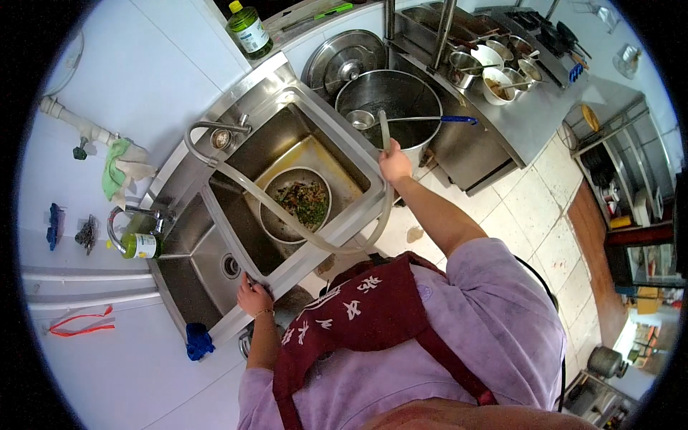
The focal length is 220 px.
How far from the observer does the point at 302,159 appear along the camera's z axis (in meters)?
0.860

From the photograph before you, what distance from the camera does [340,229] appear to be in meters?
0.580

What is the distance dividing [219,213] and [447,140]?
1109 millimetres

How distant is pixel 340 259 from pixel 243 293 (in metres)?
0.935

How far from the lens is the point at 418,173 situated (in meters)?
1.467

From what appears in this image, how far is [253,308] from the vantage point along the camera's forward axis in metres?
0.540

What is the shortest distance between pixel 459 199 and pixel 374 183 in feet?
3.620

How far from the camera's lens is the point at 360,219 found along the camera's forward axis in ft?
1.880

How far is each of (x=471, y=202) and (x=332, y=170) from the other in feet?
3.584

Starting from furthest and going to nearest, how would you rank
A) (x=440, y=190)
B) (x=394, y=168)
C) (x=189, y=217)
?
(x=440, y=190) > (x=189, y=217) > (x=394, y=168)

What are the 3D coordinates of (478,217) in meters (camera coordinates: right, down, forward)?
(0.861, -0.048, 1.393)

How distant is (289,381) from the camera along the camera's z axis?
0.205 metres

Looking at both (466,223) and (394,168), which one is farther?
(394,168)

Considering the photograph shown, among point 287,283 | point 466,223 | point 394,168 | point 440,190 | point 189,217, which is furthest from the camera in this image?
point 440,190

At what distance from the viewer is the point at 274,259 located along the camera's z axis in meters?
0.853

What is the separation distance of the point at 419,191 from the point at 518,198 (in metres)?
1.505

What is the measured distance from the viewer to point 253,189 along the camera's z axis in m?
0.494

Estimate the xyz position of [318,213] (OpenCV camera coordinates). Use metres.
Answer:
(-0.143, -0.040, 0.820)

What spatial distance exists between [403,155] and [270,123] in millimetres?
471

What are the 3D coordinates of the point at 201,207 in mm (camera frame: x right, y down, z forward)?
(-656, -72, 766)

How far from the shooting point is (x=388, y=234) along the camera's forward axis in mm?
1501

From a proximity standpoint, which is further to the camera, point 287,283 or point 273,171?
point 273,171
